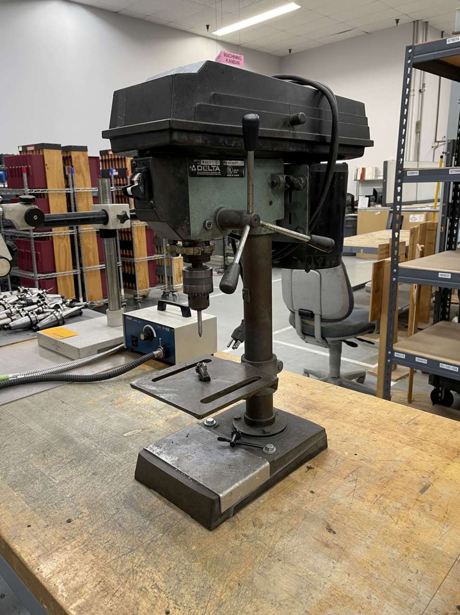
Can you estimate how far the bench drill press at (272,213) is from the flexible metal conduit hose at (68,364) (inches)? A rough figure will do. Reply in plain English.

Around 22 inches, point to point.

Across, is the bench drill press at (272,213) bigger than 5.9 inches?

Yep

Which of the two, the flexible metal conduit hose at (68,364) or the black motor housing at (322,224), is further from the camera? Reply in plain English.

It would be the flexible metal conduit hose.

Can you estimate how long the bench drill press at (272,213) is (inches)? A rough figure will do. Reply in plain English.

I'd guess 24 inches.

